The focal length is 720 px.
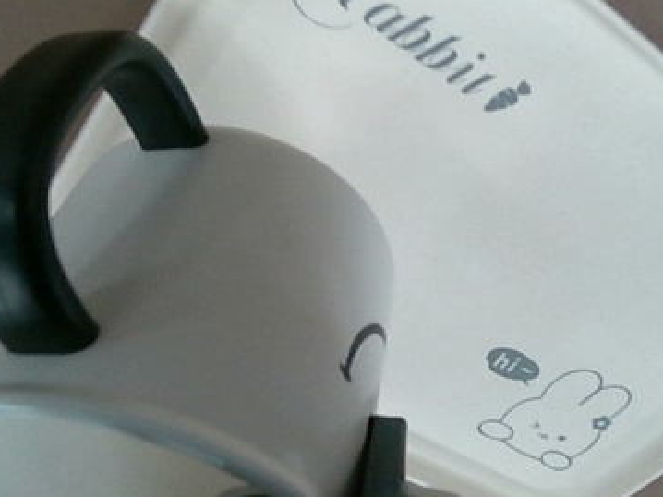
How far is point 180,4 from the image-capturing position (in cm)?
22.4

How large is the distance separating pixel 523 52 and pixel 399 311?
0.12 meters

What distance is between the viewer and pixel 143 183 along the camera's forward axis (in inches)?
6.18

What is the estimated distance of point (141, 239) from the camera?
0.14m

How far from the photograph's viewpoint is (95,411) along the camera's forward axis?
0.385 ft

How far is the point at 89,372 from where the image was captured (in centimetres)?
12.2

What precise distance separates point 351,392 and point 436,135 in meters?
0.13

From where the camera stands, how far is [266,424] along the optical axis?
124 millimetres

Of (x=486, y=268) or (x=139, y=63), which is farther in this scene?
(x=486, y=268)

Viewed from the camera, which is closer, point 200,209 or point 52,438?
point 200,209

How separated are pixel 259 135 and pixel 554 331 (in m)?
0.19

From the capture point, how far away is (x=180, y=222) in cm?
14.7

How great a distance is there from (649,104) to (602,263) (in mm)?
71

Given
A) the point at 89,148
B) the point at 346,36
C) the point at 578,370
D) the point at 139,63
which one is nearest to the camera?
the point at 139,63

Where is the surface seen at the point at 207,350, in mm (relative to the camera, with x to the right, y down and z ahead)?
(-21, 18, 128)

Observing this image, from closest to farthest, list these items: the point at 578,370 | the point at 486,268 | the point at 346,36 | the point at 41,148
the point at 41,148
the point at 346,36
the point at 486,268
the point at 578,370

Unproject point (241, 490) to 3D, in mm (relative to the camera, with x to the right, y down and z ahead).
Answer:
(-16, 42, 130)

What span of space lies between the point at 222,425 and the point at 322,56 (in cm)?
14.8

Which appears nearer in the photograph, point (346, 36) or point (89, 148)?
point (346, 36)

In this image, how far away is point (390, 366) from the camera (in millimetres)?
320

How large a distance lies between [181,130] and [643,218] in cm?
18.9

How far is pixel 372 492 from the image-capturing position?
0.426 ft

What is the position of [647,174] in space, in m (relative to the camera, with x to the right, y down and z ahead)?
(0.119, -0.028, 0.258)
